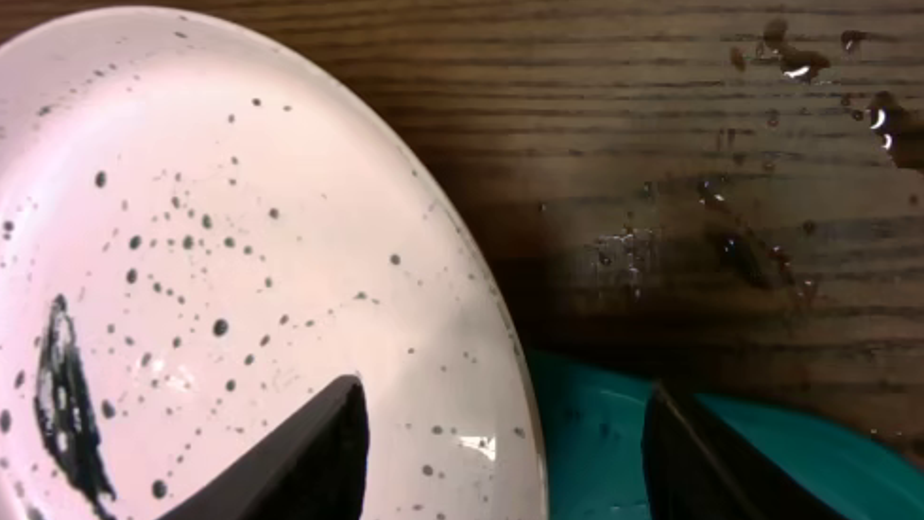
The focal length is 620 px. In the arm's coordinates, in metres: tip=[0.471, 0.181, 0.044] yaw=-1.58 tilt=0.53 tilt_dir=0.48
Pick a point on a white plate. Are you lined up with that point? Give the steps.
White plate: pixel (140, 123)
Going straight down, the gripper lands at: (560, 341)
Offset right in the image ≈ -0.106 m
Offset up in the image ≈ 0.053 m
Image right, in the arm's axes = (cos(yaw), sin(yaw)) = (cos(-1.58), sin(-1.58)) = (-0.009, -1.000)
Image up, in the arm's axes = (-sin(yaw), cos(yaw)) = (1.000, -0.009)
Move = offset right * image right + offset up * image up = -0.106 * (-0.009, -1.000) + 0.053 * (1.000, -0.009) = (0.054, 0.106) m
New position = tip + move = (0.471, 0.181) + (0.054, 0.106) = (0.525, 0.287) m
Length of the move = sqrt(0.054^2 + 0.106^2) = 0.119 m
Lined up (within 0.02 m)? 0.119 >= 0.02, so no
